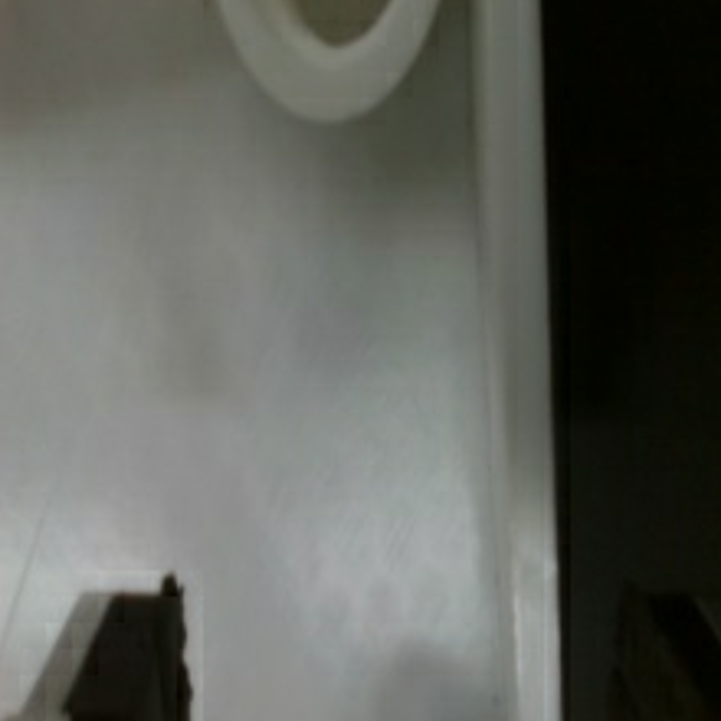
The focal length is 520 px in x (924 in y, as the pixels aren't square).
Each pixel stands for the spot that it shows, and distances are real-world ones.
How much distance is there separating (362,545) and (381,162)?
4.7 centimetres

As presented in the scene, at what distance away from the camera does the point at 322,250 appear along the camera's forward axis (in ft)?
0.339

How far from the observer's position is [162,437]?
0.113m

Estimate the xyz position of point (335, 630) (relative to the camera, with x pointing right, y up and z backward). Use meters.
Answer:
(-0.006, -0.034, -0.117)

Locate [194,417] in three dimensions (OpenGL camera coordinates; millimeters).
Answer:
(-36, -7, -112)

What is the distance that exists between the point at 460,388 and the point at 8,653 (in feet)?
0.374

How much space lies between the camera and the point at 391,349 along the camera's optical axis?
0.345 feet

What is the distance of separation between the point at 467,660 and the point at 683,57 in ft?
0.261

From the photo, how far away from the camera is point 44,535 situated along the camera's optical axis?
12.0cm

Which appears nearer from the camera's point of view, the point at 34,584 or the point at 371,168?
the point at 371,168

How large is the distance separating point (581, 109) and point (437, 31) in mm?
28

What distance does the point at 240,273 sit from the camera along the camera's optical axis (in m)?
0.106

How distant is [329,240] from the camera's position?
103mm

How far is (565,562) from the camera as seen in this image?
111 millimetres

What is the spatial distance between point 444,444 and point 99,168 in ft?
0.251

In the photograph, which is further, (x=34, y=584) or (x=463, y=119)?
(x=34, y=584)

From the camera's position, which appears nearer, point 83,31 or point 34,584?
point 83,31

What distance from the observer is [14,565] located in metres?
0.122

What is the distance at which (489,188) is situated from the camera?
0.095 m

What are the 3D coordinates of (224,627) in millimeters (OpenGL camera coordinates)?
(-31, -35, -120)

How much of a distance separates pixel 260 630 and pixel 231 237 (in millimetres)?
51
